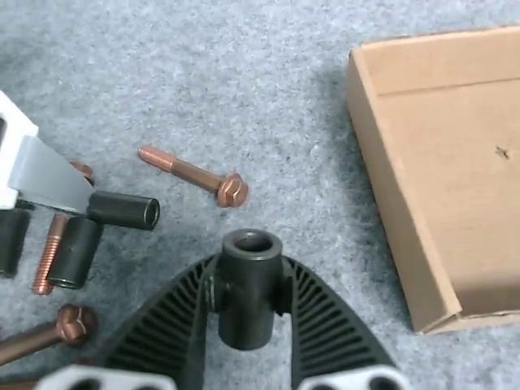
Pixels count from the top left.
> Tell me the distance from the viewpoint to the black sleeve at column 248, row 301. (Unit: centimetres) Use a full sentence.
The depth of the black sleeve at column 248, row 301 is 11.7 centimetres.
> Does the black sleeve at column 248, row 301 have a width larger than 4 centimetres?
no
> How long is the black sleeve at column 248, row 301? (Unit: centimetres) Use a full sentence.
Measured along its longest side, the black sleeve at column 248, row 301 is about 4.1 centimetres.
